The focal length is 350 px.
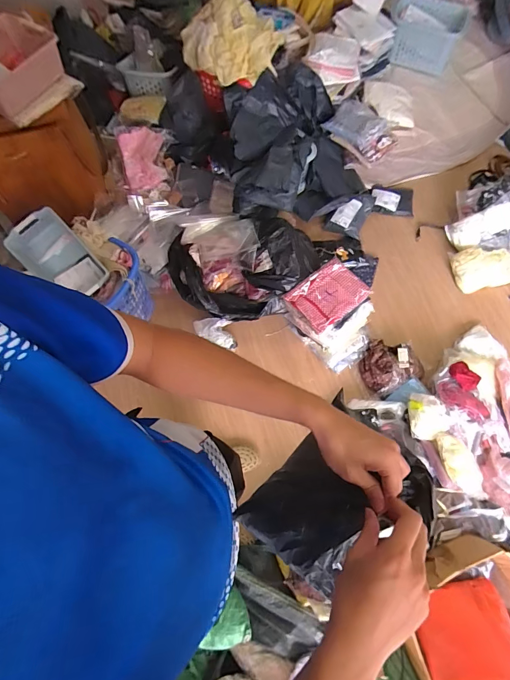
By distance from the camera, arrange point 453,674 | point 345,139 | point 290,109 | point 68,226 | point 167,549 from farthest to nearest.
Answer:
point 345,139
point 290,109
point 68,226
point 453,674
point 167,549

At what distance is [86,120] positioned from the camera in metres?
1.82

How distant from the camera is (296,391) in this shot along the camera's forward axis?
0.40 m

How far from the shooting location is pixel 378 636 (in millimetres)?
273

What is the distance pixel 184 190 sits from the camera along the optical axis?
5.847 ft

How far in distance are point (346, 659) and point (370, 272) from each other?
1.64 m

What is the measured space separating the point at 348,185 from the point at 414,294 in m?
0.76

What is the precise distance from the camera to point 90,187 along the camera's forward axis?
1.58m

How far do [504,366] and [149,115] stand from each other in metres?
1.99

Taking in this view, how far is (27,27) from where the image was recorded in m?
1.24

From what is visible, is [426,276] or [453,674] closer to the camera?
[453,674]

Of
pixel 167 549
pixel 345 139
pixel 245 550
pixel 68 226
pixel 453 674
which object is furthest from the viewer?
pixel 345 139

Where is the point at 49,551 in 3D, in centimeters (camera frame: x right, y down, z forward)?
(-13.5, 14.3, 23.5)

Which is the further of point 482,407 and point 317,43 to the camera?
point 317,43

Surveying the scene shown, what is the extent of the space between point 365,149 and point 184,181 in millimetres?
962

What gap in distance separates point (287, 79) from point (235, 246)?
0.90 metres

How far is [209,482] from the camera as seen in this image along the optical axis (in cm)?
45.8

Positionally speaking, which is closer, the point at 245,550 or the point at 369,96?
the point at 245,550

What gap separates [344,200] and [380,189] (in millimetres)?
232

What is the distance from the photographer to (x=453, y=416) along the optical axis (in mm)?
1329

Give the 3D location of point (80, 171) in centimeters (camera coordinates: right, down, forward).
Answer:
(-66.0, -63.2, 150.2)

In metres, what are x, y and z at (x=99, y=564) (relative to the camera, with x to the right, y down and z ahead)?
(-0.121, 0.179, 0.274)

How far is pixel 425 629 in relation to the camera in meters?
0.97
